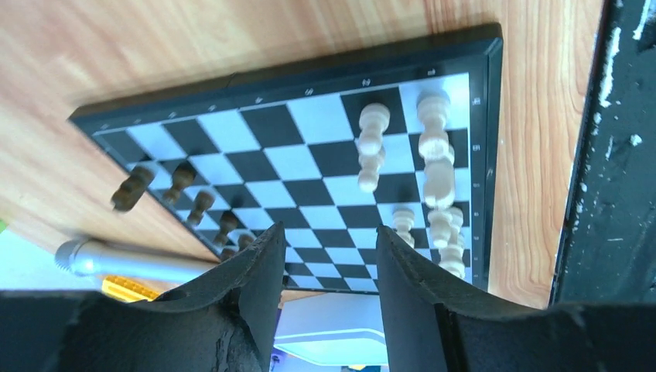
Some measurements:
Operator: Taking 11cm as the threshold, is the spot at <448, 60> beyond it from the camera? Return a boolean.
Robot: True
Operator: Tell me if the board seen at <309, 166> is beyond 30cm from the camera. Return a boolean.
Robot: False
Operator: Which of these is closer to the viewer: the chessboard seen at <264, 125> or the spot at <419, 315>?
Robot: The spot at <419, 315>.
